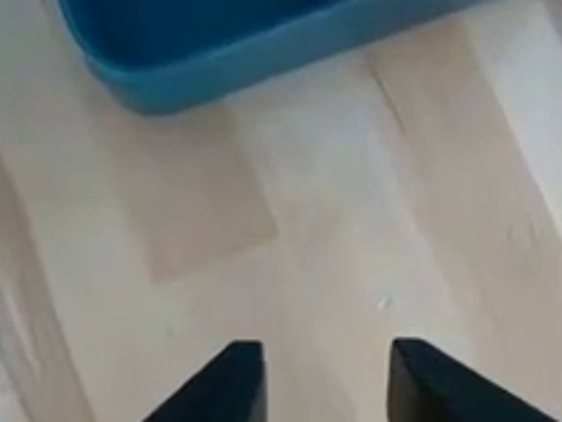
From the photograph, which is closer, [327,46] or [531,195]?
[327,46]

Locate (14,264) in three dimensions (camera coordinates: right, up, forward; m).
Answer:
(-0.083, -0.017, 0.268)

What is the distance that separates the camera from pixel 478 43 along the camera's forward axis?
302 millimetres

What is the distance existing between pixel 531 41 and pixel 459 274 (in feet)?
0.285

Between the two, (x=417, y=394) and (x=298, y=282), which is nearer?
(x=417, y=394)

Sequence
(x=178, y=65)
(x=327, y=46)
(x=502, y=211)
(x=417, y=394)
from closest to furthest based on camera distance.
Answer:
1. (x=417, y=394)
2. (x=178, y=65)
3. (x=327, y=46)
4. (x=502, y=211)

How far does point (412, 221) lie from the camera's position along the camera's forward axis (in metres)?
0.286

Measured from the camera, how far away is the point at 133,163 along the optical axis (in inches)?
10.97

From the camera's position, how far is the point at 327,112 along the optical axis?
0.290 m

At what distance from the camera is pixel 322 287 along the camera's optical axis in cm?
27.8

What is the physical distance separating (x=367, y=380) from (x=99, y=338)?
85mm

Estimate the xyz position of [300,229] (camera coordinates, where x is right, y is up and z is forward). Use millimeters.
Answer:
(6, -6, 281)

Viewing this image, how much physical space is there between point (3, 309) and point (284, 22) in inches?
4.86

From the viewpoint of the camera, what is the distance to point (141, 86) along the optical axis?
9.02 inches

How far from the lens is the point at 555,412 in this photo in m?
0.280

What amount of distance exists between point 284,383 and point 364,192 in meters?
0.067

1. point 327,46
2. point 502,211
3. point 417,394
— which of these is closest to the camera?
point 417,394

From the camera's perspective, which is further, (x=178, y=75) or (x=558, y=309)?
(x=558, y=309)

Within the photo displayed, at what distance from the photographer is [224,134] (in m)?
0.284

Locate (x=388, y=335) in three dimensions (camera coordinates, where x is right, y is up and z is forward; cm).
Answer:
(3.4, -4.0, 27.8)

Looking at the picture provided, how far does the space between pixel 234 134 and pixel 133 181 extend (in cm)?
3.6

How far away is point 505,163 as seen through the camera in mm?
294
